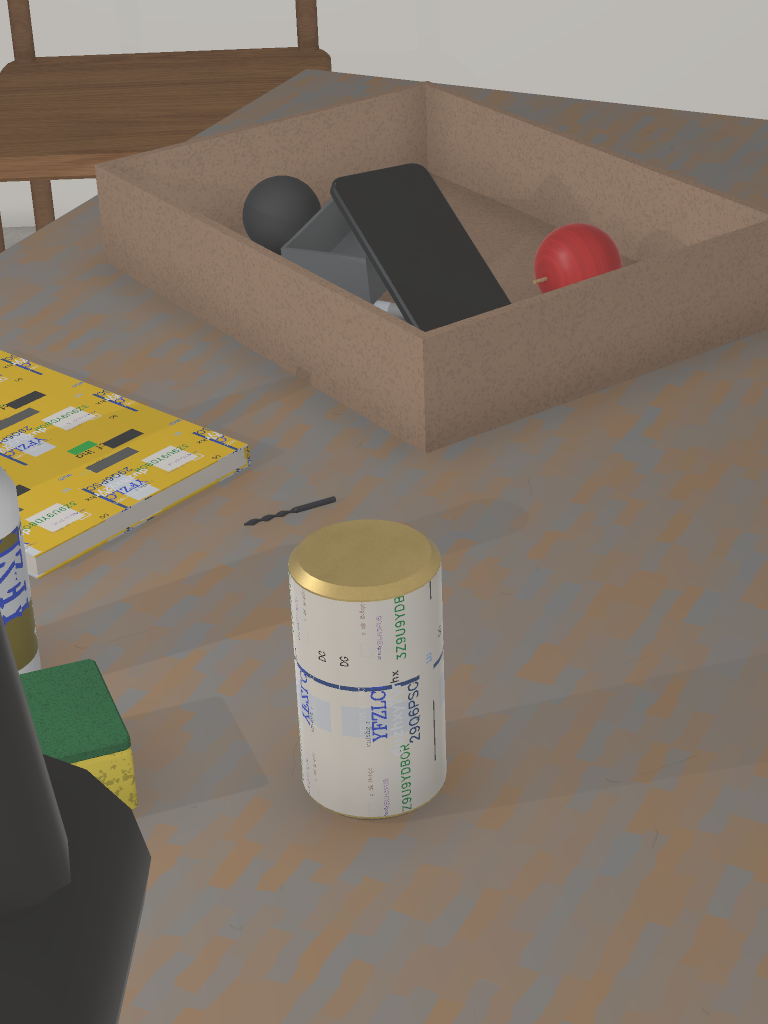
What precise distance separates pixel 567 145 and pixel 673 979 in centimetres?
81.4

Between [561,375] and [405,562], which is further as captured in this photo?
[561,375]

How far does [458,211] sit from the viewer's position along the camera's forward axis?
1563 millimetres

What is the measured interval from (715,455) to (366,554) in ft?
1.28

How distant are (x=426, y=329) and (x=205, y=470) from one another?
0.670ft

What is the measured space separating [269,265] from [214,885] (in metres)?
0.54

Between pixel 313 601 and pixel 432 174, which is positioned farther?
pixel 432 174

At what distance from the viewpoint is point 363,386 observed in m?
1.25

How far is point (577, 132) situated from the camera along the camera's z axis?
5.662ft

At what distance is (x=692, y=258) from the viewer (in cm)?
129.0

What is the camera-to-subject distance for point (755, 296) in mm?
1339

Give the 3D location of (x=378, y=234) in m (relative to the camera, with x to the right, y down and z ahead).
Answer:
(-0.004, -0.184, 1.348)

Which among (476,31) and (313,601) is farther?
(476,31)

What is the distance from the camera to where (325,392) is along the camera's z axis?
4.252ft

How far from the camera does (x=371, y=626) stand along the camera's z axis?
2.806 ft

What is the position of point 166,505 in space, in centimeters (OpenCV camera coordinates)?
(-12.5, -0.4, 117.0)

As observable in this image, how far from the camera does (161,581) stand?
1.10m
